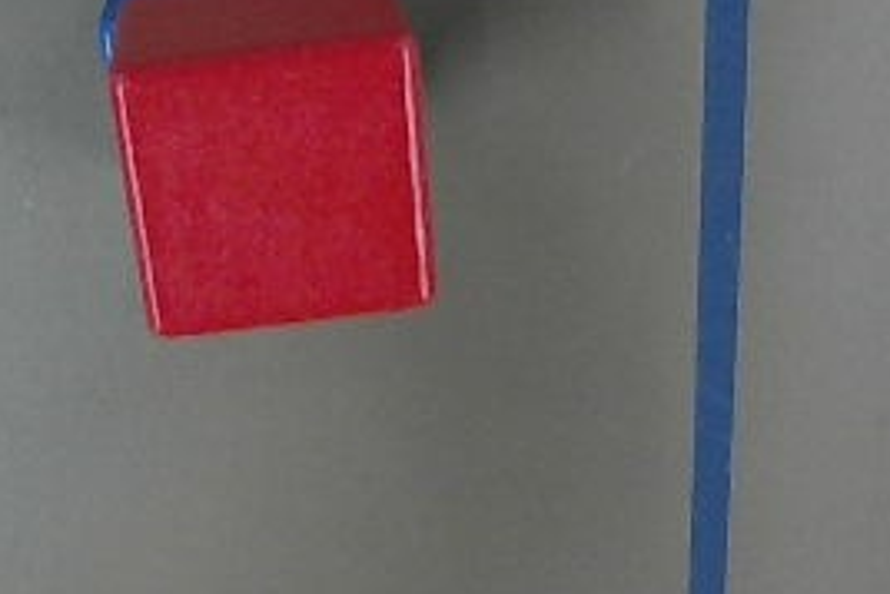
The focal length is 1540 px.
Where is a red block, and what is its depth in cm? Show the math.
Pixel: (273, 87)
Opposite edges: (124, 167), (424, 132)
Apparent span = √((424 - 124)² + (167 - 132)²) = 302 px
Actual span ≈ 4.9 cm
Depth = focal length × actual span / apparent span = 1540 × 4.9 / 302 = 25.0 cm
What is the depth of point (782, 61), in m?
0.353
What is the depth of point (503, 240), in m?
0.366
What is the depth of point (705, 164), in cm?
36.2
